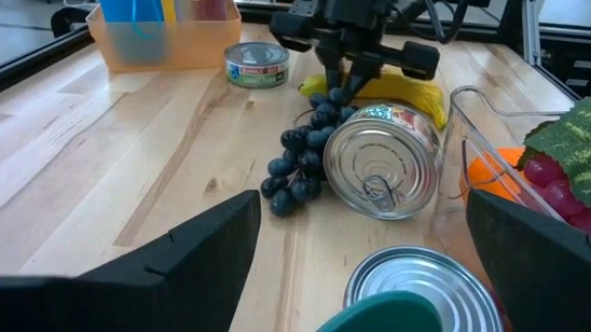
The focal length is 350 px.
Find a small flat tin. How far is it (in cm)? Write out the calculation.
Location: (256, 64)
Edges: (224, 65), (287, 65)
Span in the image = 287 - 224 = 63 px
True span ≈ 8.0 cm
Distance from the camera = focal length · true span / span in the image = 350 · 8.0 / 63 = 44.4 cm
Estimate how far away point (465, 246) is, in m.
0.26
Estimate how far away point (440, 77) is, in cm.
54.7
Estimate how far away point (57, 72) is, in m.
0.45
